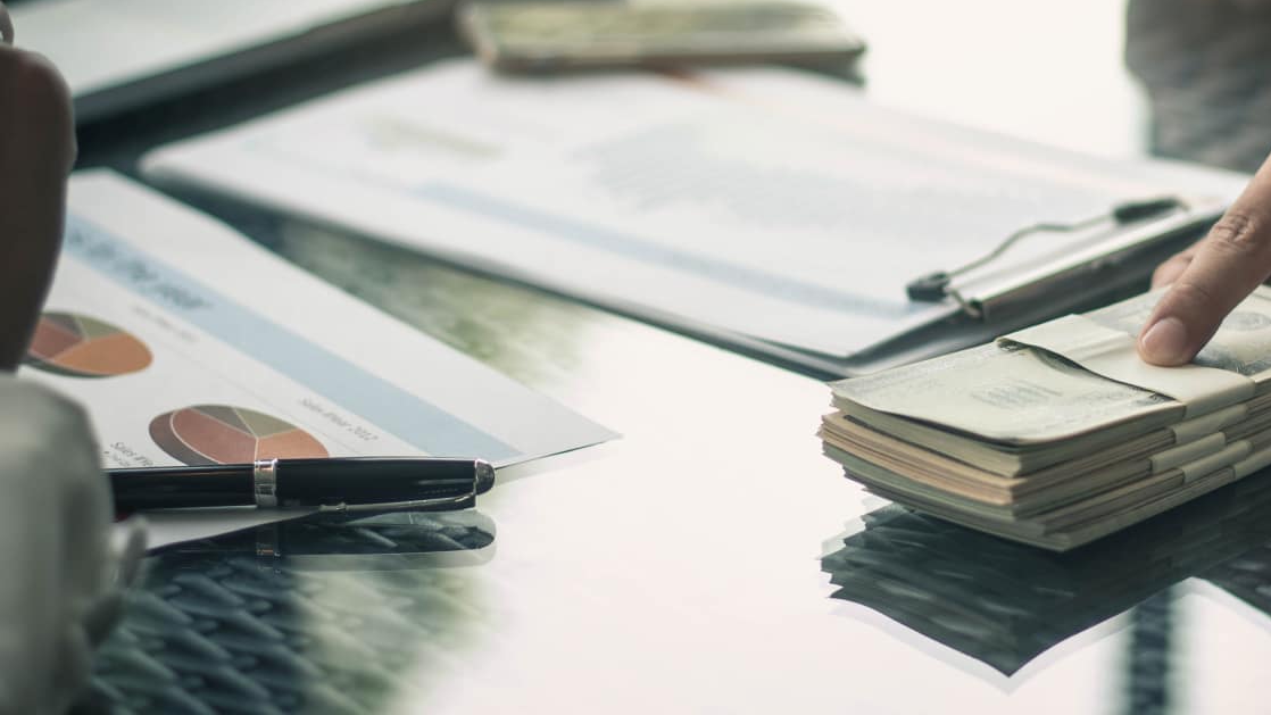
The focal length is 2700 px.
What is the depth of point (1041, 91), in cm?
87.9
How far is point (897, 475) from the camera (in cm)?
62.5
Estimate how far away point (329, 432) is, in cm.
65.7
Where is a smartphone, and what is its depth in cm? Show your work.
Pixel: (653, 35)
Opposite edges: (462, 31), (861, 42)
Size in pixels = √((861 − 462)² + (42 − 31)²) = 399 px
Actual size ≈ 13.4 cm
Depth = focal length × actual size ÷ size in pixels = 2700 × 13.4 ÷ 399 = 90.7 cm
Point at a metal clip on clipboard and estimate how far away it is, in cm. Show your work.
Pixel: (1057, 267)
Opposite edges: (913, 299), (1212, 217)
Size in pixels = √((1212 − 913)² + (299 − 217)²) = 310 px
Actual size ≈ 8.2 cm
Depth = focal length × actual size ÷ size in pixels = 2700 × 8.2 ÷ 310 = 71.4 cm
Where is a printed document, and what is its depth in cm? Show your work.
Pixel: (678, 196)
Opposite edges: (147, 159), (1209, 213)
Size in pixels = √((1209 − 147)² + (213 − 159)²) = 1063 px
Actual size ≈ 31.4 cm
Depth = focal length × actual size ÷ size in pixels = 2700 × 31.4 ÷ 1063 = 79.8 cm
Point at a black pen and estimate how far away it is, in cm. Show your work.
Pixel: (305, 485)
Opposite edges: (114, 489), (492, 477)
Size in pixels = √((492 − 114)² + (489 − 477)²) = 378 px
Actual size ≈ 8.8 cm
Depth = focal length × actual size ÷ size in pixels = 2700 × 8.8 ÷ 378 = 62.9 cm
